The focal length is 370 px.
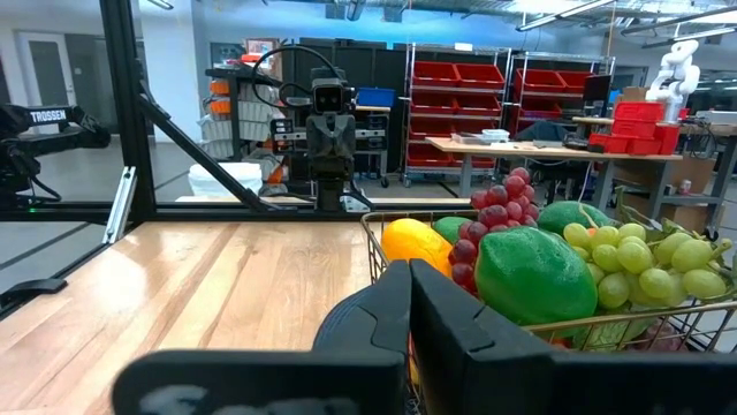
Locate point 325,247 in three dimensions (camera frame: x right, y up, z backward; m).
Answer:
(-0.075, -0.064, -0.631)

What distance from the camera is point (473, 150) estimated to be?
2.594m

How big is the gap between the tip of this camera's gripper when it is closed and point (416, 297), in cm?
2.3

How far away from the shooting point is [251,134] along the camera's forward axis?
103.54 inches

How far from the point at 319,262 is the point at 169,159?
5.165 meters

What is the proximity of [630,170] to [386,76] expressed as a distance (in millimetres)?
2756

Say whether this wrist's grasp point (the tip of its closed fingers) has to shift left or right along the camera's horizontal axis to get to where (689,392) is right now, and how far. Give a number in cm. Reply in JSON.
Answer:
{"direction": "right", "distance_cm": 1.9}

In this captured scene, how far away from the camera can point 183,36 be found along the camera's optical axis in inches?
205.41

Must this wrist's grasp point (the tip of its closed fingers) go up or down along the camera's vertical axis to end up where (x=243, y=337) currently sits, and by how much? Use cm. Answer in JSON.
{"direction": "down", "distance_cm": 11.6}

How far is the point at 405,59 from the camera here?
4.439m

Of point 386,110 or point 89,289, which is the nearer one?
point 89,289

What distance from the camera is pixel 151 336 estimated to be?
1.266ft

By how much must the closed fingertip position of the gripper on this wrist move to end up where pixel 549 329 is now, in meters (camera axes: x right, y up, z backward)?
(0.093, -0.050, -0.105)

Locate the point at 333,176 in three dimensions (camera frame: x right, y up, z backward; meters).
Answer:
(-0.073, 0.065, -0.743)

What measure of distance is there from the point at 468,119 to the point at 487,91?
0.378 meters

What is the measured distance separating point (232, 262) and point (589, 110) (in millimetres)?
4610

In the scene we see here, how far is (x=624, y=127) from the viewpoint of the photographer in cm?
263.5

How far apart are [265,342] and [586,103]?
4.753 meters

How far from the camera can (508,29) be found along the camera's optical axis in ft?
17.457

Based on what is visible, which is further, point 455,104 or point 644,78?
point 644,78

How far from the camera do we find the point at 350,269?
55.6 cm

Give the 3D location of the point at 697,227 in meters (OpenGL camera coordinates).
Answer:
(2.752, -0.152, -3.099)

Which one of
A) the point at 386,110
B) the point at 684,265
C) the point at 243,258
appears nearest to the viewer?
the point at 684,265

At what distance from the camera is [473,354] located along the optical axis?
0.057 metres

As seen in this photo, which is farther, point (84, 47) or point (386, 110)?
point (84, 47)

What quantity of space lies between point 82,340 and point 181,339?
0.098 metres

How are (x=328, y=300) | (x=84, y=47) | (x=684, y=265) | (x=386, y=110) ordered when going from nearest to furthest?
1. (x=684, y=265)
2. (x=328, y=300)
3. (x=386, y=110)
4. (x=84, y=47)
